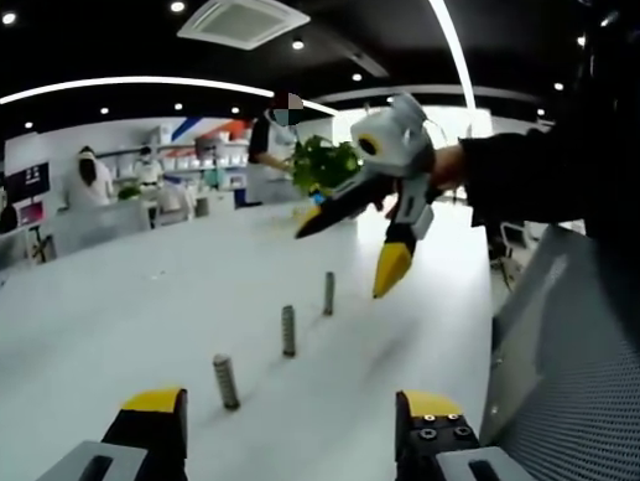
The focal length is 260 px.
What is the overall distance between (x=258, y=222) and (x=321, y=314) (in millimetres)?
770

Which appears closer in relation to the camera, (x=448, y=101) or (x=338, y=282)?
(x=338, y=282)

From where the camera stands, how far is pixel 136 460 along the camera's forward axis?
0.040 meters

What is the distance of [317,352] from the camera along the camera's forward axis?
26.7cm

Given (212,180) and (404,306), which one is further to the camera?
(212,180)

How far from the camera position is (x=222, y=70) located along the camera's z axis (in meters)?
3.318

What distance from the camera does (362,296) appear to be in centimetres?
40.0

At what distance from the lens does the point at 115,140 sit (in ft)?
11.091

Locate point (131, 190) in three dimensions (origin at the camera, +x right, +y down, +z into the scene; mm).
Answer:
(-2356, -717, 2681)

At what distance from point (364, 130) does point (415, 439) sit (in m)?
0.257

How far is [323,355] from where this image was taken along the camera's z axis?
26.2 centimetres

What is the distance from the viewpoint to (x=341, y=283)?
453 mm

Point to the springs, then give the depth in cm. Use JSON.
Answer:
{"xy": [290, 330], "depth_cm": 25.3}

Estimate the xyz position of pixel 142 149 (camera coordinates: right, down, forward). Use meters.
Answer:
(-3.119, -1.760, 3.764)

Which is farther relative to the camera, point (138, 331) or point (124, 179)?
point (124, 179)

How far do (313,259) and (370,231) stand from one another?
34.4cm

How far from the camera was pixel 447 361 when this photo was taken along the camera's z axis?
0.800 feet

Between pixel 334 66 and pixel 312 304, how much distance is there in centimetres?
444.6
